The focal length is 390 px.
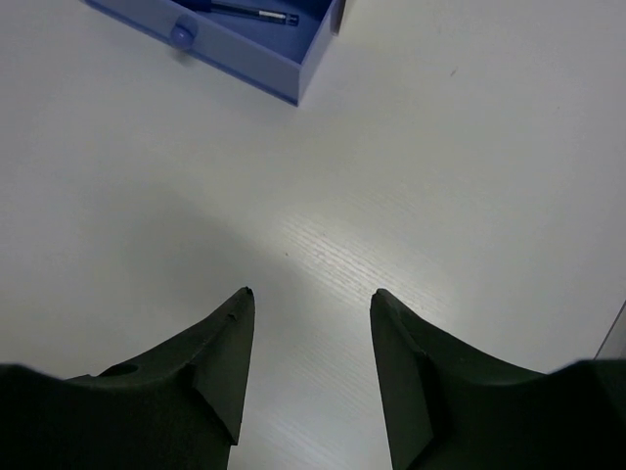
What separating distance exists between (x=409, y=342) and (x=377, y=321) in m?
0.042

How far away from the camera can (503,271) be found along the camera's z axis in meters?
0.374

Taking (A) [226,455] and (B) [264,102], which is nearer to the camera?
(A) [226,455]

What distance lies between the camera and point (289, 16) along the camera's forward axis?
14.34 inches

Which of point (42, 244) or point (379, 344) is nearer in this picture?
point (379, 344)

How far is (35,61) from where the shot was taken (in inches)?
13.97

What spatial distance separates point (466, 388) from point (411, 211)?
1.066ft

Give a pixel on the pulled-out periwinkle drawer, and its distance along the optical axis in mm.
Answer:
(245, 54), 315 mm

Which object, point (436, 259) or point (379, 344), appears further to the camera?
point (436, 259)

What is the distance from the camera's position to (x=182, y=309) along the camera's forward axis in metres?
0.352

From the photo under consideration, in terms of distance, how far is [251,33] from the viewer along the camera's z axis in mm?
368

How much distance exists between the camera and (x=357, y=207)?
368 millimetres

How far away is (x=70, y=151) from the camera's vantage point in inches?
13.89

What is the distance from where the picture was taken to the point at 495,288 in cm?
37.3

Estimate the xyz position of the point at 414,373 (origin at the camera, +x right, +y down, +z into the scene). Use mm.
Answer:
(21, 30, 85)

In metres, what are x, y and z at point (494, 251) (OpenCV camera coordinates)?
(0.170, 0.011, 0.375)

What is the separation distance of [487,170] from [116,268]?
1.199 feet

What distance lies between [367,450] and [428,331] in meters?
0.311
